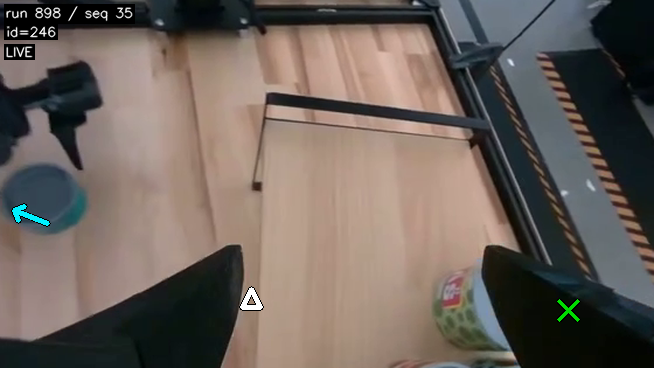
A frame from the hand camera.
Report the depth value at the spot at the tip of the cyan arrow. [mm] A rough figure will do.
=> 363
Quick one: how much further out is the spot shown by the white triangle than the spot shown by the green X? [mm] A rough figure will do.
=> 332
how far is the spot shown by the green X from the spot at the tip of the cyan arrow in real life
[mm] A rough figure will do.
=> 451
